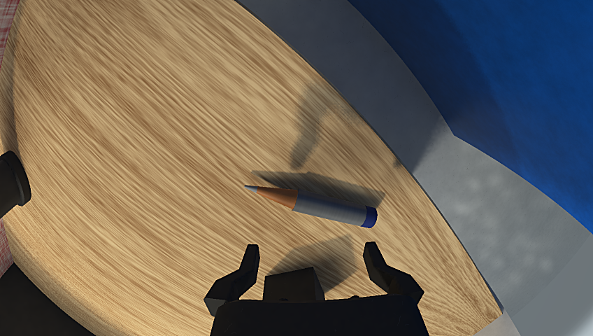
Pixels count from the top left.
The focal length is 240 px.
Are you pointing at the marker closely enough that the miss is under 3 centimetres? Return JSON. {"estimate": true}
How far ahead of the fingertips is the marker, measured along the gripper's pointing direction in centimeters? Return JSON. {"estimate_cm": 3.6}
